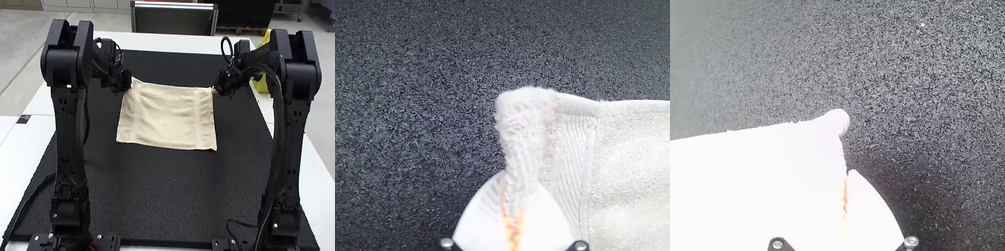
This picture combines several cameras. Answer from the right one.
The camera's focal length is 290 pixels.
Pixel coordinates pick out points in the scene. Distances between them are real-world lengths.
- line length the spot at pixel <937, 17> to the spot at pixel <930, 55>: 28 mm
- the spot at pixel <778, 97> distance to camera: 246 mm
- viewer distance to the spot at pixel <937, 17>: 170 mm
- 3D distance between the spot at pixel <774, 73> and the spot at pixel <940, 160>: 163 mm
